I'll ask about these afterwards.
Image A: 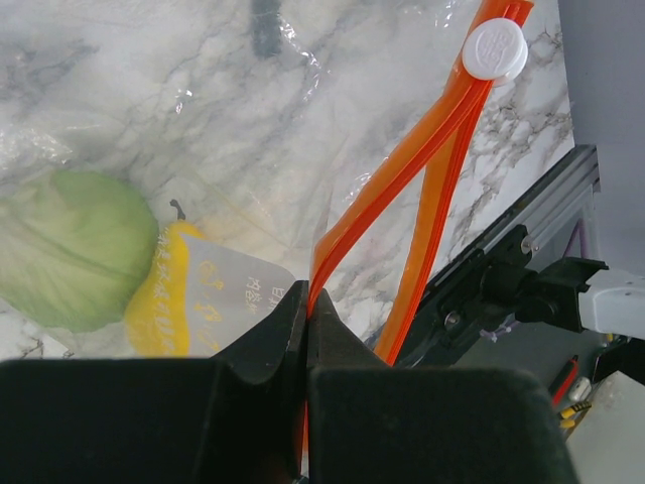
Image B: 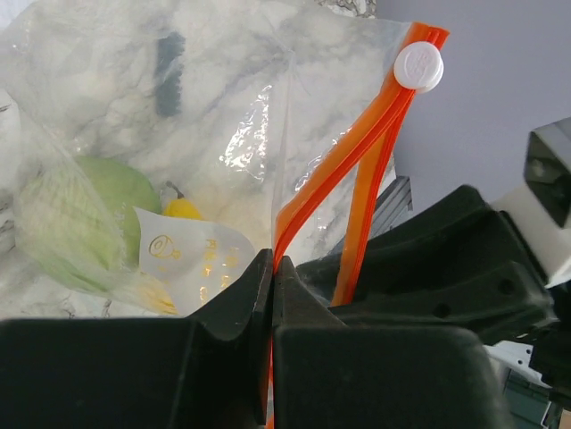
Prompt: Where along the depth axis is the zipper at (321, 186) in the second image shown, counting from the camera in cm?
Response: 13.2

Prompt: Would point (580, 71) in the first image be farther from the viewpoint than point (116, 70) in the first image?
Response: Yes.

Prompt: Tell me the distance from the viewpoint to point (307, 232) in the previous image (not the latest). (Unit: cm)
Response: 39.6

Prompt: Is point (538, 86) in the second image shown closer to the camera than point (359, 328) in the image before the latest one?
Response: No.

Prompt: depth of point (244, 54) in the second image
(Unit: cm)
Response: 39.8

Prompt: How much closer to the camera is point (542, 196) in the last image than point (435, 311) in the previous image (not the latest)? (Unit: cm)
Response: 35.5

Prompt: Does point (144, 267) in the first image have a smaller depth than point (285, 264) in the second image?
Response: No.

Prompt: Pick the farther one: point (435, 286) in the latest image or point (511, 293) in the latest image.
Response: point (435, 286) in the latest image

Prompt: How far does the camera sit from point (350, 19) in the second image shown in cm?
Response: 53.2

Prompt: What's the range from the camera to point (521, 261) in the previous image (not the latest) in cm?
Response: 59.9

